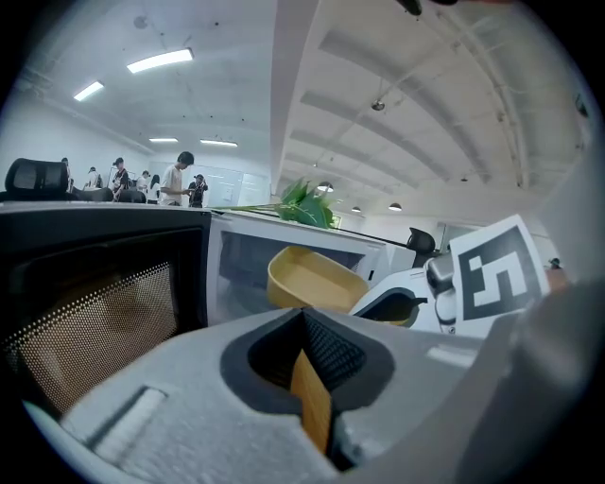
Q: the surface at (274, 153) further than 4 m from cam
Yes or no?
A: no
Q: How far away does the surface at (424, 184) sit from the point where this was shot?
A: That's 4.11 m.
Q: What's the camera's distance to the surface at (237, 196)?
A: Roughly 4.51 m.
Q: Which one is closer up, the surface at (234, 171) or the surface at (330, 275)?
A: That's the surface at (330, 275).
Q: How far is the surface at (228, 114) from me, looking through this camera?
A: Close to 2.83 m.
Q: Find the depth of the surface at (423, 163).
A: 3.09 m or so.
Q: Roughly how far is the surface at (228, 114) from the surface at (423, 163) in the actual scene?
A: approx 5.59 m
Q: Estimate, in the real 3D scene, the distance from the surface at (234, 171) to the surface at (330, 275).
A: Just about 5.12 m.
